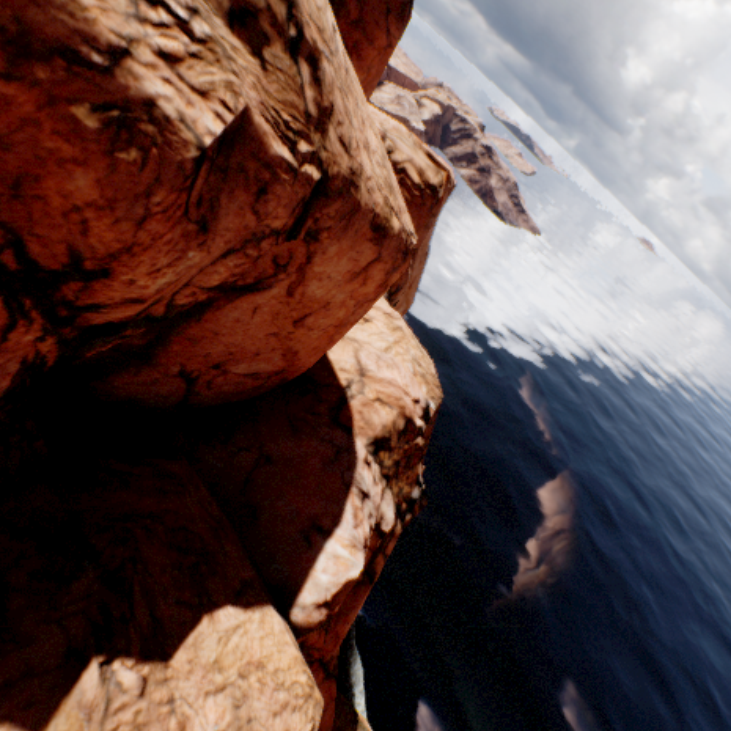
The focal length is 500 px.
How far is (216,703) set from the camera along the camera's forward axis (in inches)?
443

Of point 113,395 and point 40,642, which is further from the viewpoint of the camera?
point 113,395

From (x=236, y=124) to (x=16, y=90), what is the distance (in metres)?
3.70

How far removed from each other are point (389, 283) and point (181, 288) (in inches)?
371

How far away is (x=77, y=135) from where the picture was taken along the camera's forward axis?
6766 millimetres

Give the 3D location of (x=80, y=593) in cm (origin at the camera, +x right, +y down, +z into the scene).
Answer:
(-532, 425, 924)

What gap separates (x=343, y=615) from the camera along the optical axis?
20.5 metres

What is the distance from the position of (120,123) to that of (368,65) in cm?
1454

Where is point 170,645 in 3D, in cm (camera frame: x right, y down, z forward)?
(-420, 600, 1072)

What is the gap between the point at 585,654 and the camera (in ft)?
146

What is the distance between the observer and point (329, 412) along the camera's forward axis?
68.1 ft

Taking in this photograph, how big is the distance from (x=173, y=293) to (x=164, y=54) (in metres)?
4.43

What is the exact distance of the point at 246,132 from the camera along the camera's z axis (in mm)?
9373

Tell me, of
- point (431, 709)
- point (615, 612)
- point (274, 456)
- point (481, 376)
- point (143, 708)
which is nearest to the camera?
point (143, 708)

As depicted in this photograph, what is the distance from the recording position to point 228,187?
9519 millimetres

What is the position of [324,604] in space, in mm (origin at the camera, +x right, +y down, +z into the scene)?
(-1359, 7823, 16552)

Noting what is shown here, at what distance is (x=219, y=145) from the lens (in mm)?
8756

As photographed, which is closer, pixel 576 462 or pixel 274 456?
pixel 274 456

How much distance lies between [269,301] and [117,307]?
5.58 meters

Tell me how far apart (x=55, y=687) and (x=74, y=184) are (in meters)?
8.06

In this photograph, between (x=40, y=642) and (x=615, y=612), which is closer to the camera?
(x=40, y=642)

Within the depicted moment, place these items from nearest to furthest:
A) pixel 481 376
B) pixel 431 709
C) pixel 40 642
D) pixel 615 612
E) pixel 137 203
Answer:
pixel 137 203 → pixel 40 642 → pixel 431 709 → pixel 615 612 → pixel 481 376

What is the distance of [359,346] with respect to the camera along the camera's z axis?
23.3 m
